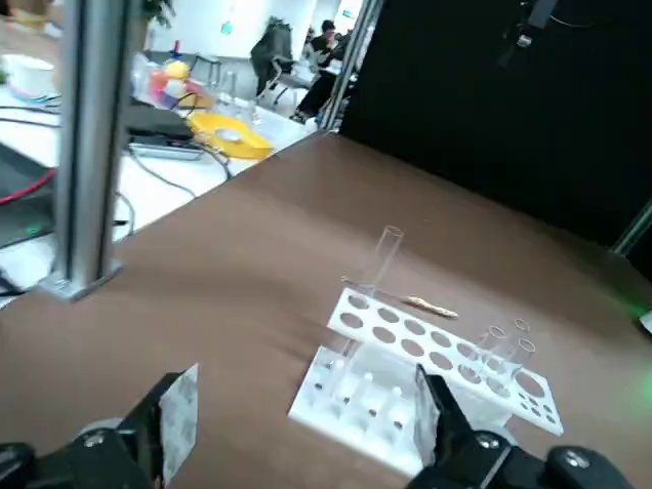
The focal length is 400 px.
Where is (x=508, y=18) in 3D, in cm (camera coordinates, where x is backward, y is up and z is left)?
(-122.1, 69.4, -56.3)

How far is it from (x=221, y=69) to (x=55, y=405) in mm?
1060

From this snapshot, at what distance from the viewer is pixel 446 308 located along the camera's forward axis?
25.27 inches

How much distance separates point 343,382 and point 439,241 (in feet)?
1.829

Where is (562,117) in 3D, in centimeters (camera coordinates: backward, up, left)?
(-128.5, 41.4, -76.8)

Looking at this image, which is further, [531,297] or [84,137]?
[531,297]

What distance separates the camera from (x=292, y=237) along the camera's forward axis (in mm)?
676

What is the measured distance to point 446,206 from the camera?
3.791 feet

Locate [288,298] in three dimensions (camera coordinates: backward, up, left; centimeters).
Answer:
(-52.5, -7.2, 4.9)

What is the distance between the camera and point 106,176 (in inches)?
14.49

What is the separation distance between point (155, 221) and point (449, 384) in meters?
0.451

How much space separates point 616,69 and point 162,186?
52.96 inches

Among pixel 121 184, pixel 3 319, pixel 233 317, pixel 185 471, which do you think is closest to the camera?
pixel 185 471

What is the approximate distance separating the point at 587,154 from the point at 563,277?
0.585 meters

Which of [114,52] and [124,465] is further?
[114,52]

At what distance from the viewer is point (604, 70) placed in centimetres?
121.1

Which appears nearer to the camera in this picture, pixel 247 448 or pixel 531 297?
pixel 247 448

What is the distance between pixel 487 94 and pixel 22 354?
1.393 metres

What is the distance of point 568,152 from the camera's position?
1.321 m

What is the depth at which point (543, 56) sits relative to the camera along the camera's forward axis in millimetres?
1236

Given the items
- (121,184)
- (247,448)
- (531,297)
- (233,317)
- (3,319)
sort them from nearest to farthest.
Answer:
(247,448)
(3,319)
(233,317)
(121,184)
(531,297)

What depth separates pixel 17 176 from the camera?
56.5cm

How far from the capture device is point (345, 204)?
35.08 inches
